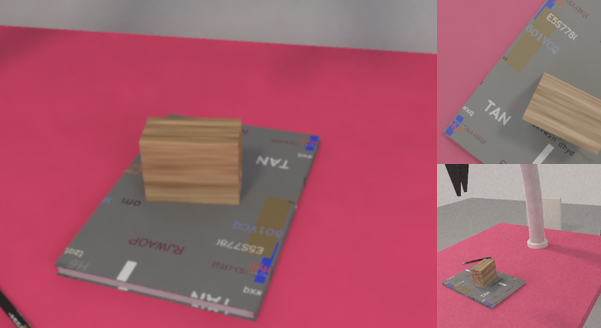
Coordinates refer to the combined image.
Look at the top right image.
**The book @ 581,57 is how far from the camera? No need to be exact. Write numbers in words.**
Three hundred ninety-five millimetres

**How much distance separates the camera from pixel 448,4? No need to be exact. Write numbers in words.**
Four hundred fifteen millimetres

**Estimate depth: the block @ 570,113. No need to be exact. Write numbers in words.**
Three hundred forty-six millimetres

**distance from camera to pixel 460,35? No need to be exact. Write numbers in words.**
Four hundred eighteen millimetres

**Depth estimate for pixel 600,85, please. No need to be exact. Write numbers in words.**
Three hundred ninety-seven millimetres

